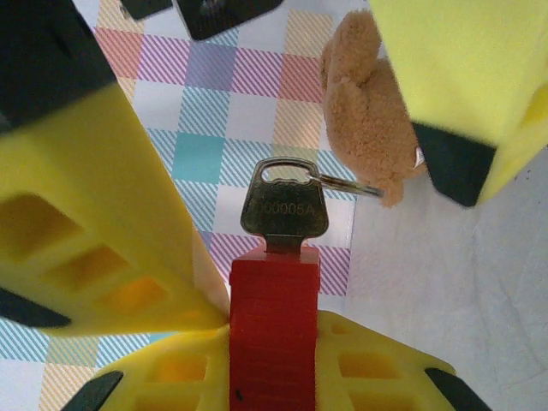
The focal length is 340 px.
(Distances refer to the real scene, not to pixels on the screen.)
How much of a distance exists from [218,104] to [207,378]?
2.013 feet

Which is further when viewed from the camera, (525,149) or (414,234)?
(414,234)

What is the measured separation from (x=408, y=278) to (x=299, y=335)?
351 millimetres

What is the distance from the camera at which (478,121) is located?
0.216 ft

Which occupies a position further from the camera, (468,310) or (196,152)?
(196,152)

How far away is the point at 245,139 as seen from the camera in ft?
2.048

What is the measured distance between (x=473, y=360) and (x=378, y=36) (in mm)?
287

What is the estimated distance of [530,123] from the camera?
62 millimetres

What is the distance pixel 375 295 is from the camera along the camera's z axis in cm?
46.9

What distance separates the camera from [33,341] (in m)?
0.588

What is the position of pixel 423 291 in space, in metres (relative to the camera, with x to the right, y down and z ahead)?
(0.158, 0.087, 0.342)

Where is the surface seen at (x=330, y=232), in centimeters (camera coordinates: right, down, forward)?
(11.3, 4.7, 61.7)

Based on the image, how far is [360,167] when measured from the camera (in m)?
0.341

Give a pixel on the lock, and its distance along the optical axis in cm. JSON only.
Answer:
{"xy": [274, 334], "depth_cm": 6.6}

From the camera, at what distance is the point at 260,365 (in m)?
0.064

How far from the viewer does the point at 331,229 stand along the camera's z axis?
24.33 inches

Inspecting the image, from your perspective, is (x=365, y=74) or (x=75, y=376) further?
(x=75, y=376)

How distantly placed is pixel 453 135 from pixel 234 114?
1.914 feet
